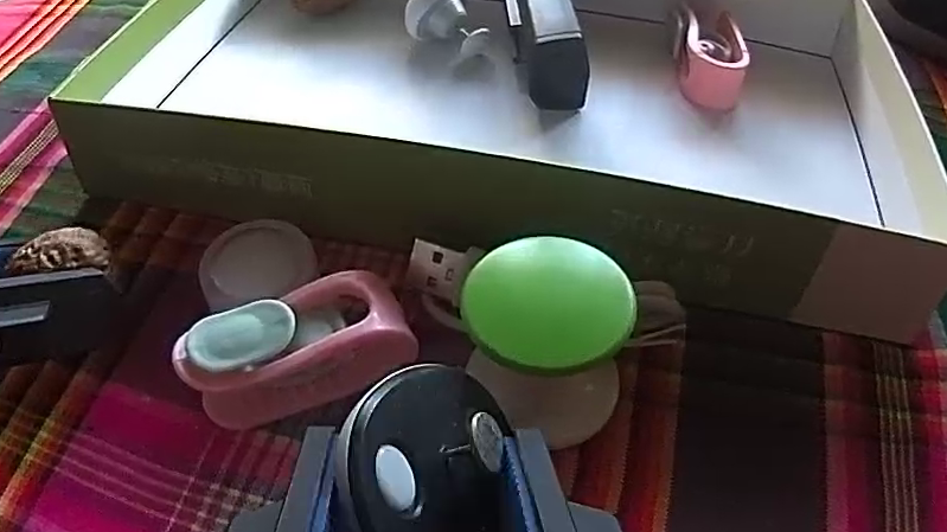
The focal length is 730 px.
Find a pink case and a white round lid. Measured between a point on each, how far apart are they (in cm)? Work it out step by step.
Pink case: pixel (289, 350), depth ~ 14.4 cm
White round lid: pixel (257, 261), depth ~ 16.3 cm
Offset in the image plane ~ 2.1 cm
Depth offset = 16.3 - 14.4 = 1.9 cm
Total distance = sqrt(offset in the image plane**2 + depth offset**2) = sqrt(2.1**2 + 1.9**2) = 2.8 cm
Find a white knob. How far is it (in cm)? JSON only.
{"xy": [439, 8], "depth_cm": 24.0}
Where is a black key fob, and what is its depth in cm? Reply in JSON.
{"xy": [427, 504], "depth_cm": 10.8}
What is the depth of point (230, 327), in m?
0.14
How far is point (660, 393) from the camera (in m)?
0.15
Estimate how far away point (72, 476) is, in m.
0.14
